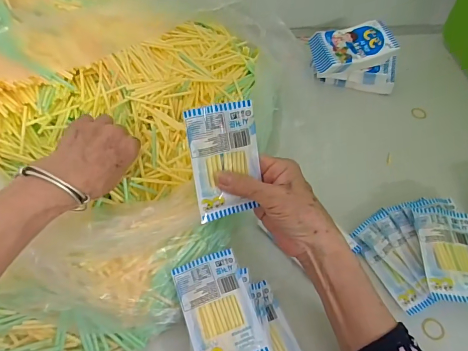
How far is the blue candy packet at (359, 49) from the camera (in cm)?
54.1
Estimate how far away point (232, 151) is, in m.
0.323
